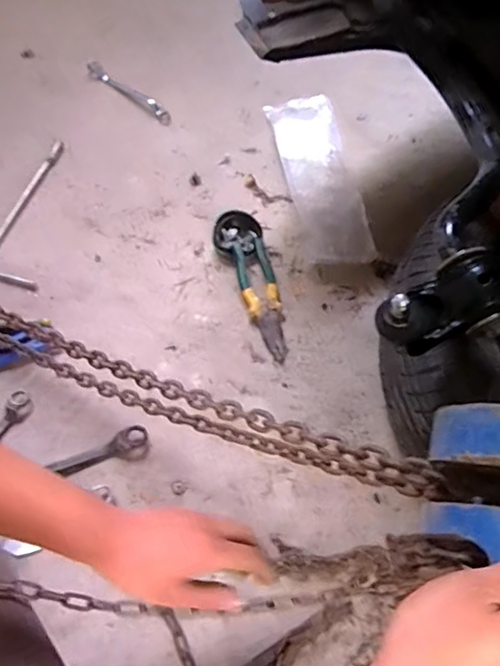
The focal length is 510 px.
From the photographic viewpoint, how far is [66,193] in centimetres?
88.0

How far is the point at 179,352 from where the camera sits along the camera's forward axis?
738 millimetres

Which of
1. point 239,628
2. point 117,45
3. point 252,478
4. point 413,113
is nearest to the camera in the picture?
point 239,628

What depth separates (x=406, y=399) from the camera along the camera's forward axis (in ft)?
1.911

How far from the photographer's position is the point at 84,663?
533mm

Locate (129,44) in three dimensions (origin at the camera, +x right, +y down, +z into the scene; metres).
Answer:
(-0.269, -0.641, 1.167)

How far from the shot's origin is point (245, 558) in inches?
16.50

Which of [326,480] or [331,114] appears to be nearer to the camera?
[326,480]

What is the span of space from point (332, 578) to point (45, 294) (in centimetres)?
56.2

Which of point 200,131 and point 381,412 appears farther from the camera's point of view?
point 200,131

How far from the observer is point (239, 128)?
987 millimetres

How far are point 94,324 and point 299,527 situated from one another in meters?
0.404

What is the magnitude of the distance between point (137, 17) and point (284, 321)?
0.892 metres

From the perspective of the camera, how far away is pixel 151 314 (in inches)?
30.19

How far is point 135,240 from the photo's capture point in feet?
2.746

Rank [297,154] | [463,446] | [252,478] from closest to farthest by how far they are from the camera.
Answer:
[463,446] < [252,478] < [297,154]

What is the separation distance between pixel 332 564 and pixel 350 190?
22.59 inches

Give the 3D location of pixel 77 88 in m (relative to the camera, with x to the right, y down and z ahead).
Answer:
(-0.338, -0.477, 1.019)

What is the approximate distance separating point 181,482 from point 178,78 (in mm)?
939

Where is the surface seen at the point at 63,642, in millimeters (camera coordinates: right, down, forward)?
(-203, 338, 541)

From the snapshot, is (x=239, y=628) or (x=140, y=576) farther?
(x=239, y=628)

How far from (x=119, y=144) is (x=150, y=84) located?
12.42 inches

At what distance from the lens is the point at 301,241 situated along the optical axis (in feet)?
2.801
